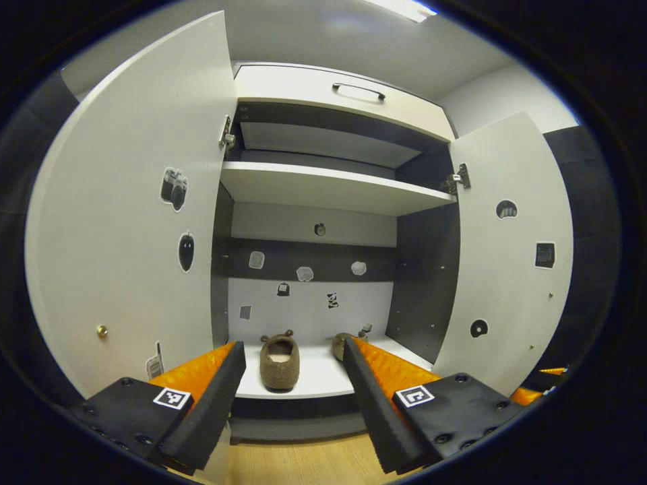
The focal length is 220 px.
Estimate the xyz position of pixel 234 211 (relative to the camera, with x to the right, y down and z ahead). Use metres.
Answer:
(-0.249, -0.101, 0.568)

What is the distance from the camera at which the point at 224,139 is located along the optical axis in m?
0.297

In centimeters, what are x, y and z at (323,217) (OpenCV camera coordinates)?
(0.0, -8.4, 64.4)

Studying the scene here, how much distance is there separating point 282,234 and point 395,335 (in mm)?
526

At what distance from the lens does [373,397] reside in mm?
72

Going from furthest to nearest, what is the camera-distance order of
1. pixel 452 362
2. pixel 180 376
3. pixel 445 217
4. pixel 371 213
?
1. pixel 371 213
2. pixel 445 217
3. pixel 452 362
4. pixel 180 376

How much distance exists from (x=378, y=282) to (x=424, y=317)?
0.722 ft

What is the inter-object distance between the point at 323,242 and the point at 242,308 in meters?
0.332

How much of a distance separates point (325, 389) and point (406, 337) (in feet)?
1.105

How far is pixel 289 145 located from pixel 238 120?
185 mm

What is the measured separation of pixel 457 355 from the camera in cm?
35.6

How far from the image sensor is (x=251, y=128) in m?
0.458

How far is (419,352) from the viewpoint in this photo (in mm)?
501

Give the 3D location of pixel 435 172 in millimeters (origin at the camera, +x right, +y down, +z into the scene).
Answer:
(329, -228, 536)

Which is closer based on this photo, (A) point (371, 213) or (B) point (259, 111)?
(B) point (259, 111)

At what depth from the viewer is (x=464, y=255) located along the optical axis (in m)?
0.423

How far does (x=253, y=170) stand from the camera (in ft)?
1.066

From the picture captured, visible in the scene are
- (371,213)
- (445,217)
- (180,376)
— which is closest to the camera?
(180,376)

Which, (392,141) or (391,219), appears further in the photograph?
(391,219)

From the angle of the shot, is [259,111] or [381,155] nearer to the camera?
[259,111]

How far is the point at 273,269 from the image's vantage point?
0.605 meters

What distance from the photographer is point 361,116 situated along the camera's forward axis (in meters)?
0.403

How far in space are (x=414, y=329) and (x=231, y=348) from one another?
1.947 feet
